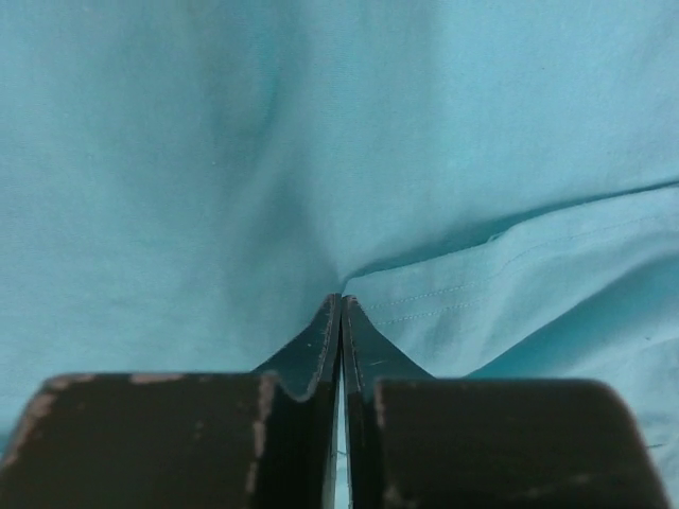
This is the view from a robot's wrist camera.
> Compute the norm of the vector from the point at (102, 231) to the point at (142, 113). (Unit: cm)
Looks like 4.4 centimeters.
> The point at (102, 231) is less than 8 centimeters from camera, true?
No
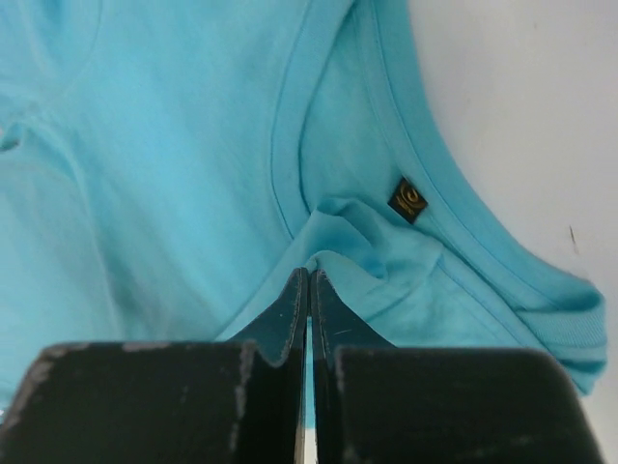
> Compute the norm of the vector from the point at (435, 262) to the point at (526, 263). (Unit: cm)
Looks like 4.0 centimeters.
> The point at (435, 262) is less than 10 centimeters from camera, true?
No
